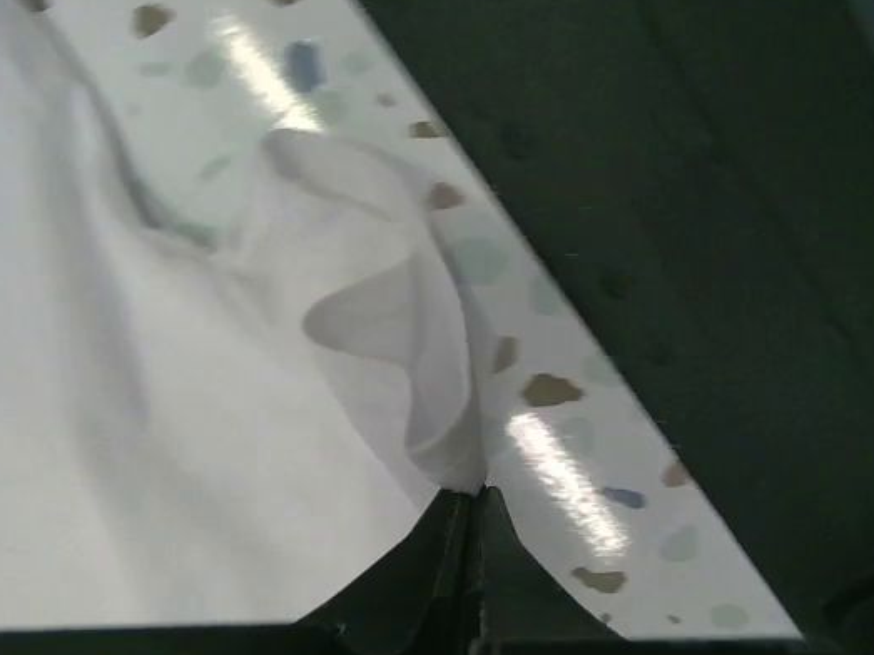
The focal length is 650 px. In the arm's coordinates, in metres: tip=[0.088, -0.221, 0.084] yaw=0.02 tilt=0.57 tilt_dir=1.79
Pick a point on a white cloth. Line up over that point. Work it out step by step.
White cloth: pixel (203, 440)
Going straight down, the gripper lands at: (509, 398)
Gap right in the image ≈ -0.111 m
Gap up in the image ≈ -0.020 m
Image right, in the arm's axes = (cos(yaw), sin(yaw)) = (cos(0.02), sin(0.02)) = (1.000, 0.020)
Image up, in the arm's axes = (-sin(yaw), cos(yaw)) = (-0.020, 1.000)
Move = gap right × image right + gap up × image up = -0.111 × (1.000, 0.020) + (-0.020) × (-0.020, 1.000) = (-0.111, -0.022) m
Target = tip + move = (0.088, -0.221) + (-0.111, -0.022) = (-0.023, -0.243) m
Distance to move = √((-0.111)² + (-0.022)²) = 0.113 m
Already lined up (within 0.02 m)? 0.113 ≥ 0.02, so no
